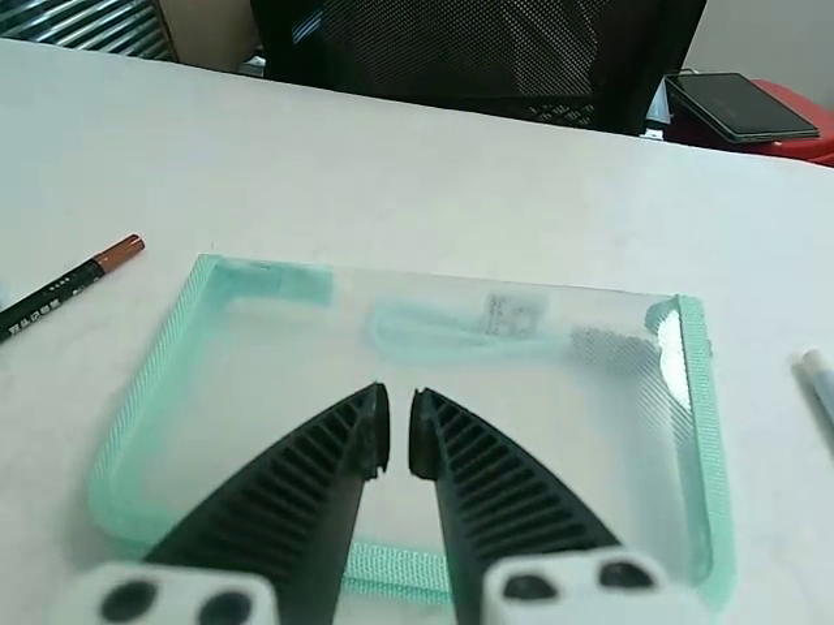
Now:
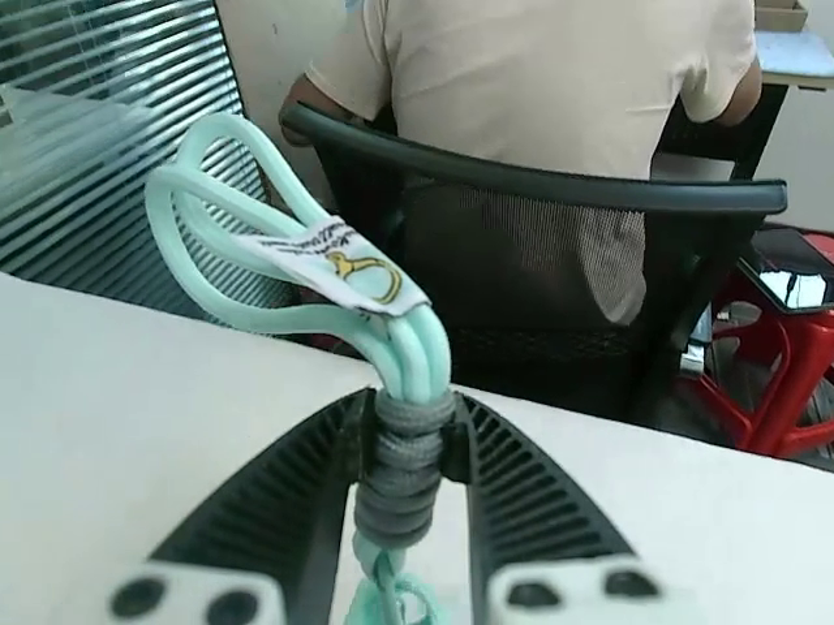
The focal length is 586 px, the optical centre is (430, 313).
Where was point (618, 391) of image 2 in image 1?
hidden
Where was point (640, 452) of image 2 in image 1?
[617, 157]
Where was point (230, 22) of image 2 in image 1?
out of view
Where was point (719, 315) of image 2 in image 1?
hidden
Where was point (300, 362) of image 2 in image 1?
[180, 74]
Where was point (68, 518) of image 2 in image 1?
out of view
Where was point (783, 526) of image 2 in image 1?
[791, 218]
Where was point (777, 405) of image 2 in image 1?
hidden
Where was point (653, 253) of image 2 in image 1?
out of view
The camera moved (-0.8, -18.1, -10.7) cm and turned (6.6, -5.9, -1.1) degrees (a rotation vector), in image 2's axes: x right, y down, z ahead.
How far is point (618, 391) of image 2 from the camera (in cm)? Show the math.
In image 1: hidden, so can't triangulate
Estimated depth ≈ 81.3 cm
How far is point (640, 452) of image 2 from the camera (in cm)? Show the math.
In image 1: (617, 157)
Lens distortion: small
With the camera's turn undone = (617, 157) rotated by (-6.6, 5.9, 1.1) degrees = (683, 227)
Disparity in y = 227 - 452 = -225 px
Pixels from centre = 227 - 313 = -86 px
Depth = (focal length × move down - pixels from centre × move ahead) / disparity = (586 × (-18.1) - (-86) × (-10.7)) / (-225) = (-10606.6 - 920.2) / (-225) = -11526.8 / (-225) = 51.2 cm
